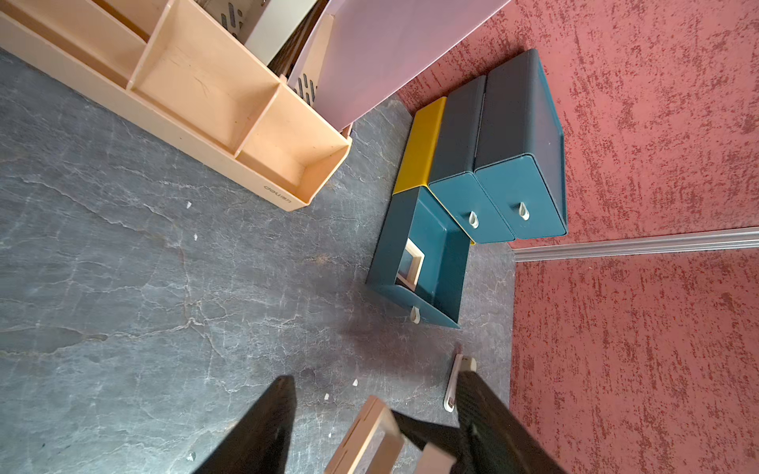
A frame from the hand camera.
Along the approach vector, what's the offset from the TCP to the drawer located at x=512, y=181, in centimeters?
Approximately 28.6 cm

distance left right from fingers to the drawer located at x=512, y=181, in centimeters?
Right by 18.2 cm

